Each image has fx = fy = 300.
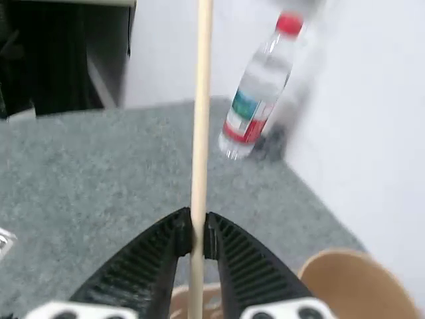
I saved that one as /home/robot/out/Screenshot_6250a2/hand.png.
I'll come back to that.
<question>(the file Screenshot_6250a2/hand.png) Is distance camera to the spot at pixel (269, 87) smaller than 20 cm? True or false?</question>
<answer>false</answer>
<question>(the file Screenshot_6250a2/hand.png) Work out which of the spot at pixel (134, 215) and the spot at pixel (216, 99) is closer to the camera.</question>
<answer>I'd say the spot at pixel (134, 215).</answer>
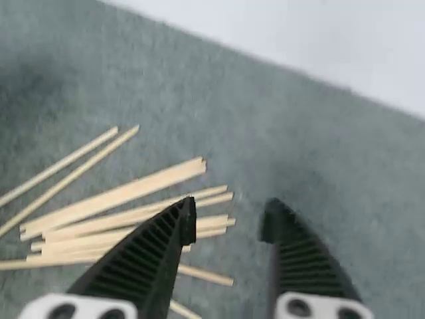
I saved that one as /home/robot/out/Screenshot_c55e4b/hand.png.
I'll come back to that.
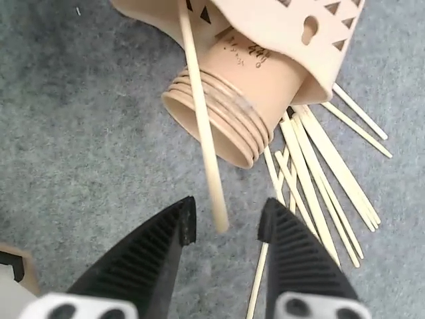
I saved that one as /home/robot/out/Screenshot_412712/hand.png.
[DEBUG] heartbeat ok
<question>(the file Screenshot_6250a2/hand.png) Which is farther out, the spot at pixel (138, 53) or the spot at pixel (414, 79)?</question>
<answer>The spot at pixel (138, 53) is farther.</answer>
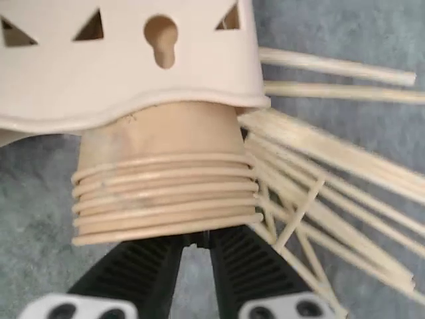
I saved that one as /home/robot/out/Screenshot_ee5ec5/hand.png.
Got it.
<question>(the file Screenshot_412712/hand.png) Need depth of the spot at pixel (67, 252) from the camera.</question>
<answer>Maybe 21.3 cm.</answer>
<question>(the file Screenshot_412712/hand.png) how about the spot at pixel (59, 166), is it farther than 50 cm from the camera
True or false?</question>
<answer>false</answer>
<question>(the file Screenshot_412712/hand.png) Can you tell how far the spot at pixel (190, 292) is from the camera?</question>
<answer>25.8 cm, roughly.</answer>
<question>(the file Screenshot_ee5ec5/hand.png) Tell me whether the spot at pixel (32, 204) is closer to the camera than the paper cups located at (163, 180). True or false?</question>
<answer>false</answer>
